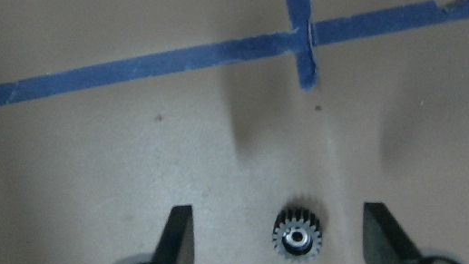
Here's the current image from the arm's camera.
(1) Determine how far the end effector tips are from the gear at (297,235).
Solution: Approximately 3.5 cm.
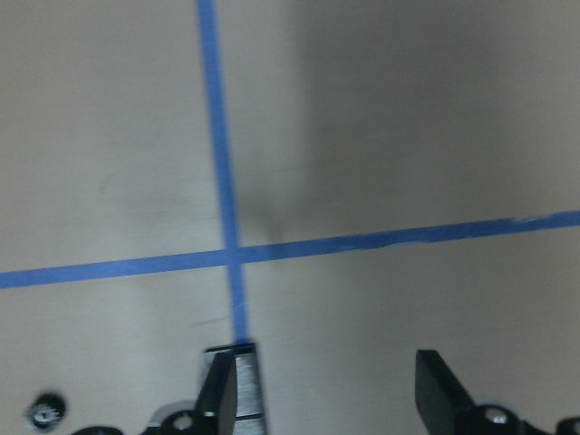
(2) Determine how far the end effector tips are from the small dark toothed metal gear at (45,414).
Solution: Approximately 21.1 cm.
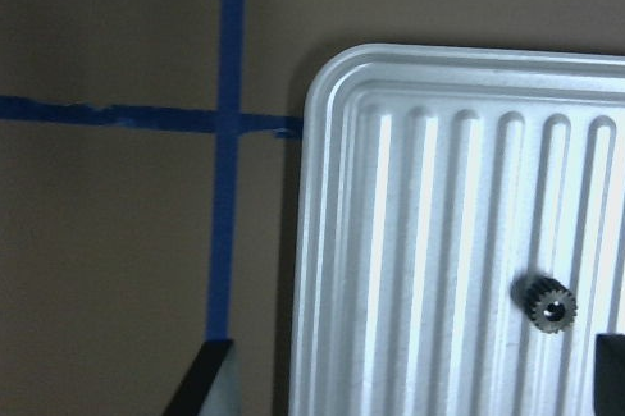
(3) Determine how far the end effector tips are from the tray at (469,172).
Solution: Approximately 11.6 cm.
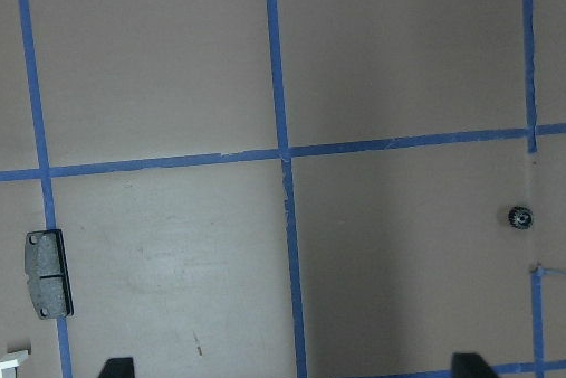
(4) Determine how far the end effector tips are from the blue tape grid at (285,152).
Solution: Approximately 36.2 cm.
